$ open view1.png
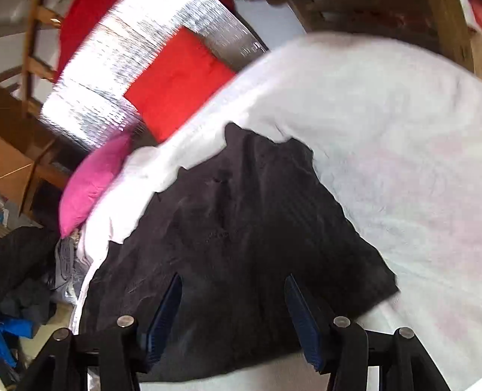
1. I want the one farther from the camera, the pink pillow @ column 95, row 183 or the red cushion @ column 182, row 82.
the red cushion
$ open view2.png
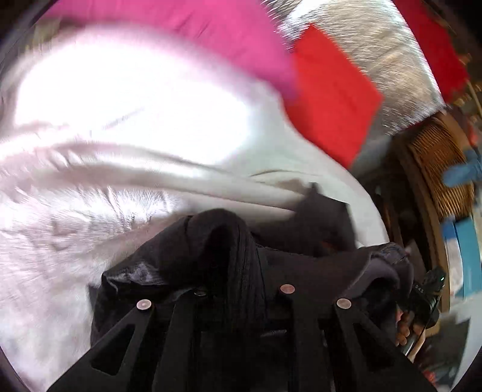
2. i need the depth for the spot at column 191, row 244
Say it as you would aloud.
ninety-nine millimetres
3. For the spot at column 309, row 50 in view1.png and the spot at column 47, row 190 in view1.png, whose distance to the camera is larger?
the spot at column 47, row 190 in view1.png
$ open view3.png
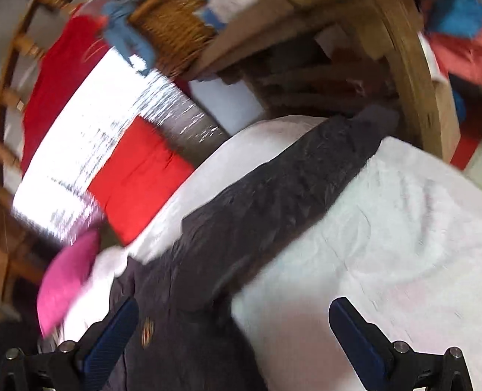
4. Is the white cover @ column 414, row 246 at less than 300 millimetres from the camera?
yes
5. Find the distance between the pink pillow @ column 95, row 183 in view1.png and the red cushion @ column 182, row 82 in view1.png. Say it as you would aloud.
four hundred seventy-six millimetres
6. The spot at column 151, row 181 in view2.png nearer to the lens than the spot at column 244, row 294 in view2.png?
no
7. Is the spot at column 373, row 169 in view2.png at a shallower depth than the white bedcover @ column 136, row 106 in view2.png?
no
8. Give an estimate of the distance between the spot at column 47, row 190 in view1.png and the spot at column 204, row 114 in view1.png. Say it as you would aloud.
eight hundred ninety-seven millimetres
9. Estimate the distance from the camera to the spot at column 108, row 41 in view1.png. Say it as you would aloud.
seven hundred one millimetres
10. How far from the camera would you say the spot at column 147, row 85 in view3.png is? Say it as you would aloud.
seven hundred ninety-two millimetres
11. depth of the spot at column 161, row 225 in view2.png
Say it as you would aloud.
one hundred forty-four millimetres
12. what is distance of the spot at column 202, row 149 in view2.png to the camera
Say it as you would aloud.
one hundred ninety-two millimetres
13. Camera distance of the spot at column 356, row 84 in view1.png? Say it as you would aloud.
two hundred eighty-three millimetres
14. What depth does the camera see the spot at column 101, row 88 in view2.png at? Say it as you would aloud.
one hundred twenty-two millimetres
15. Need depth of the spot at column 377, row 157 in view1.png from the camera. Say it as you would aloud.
two hundred five millimetres
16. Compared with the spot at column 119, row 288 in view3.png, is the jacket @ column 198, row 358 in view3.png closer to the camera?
yes
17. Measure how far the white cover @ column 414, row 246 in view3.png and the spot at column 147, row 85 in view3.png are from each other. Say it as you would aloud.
nine hundred fifty-seven millimetres
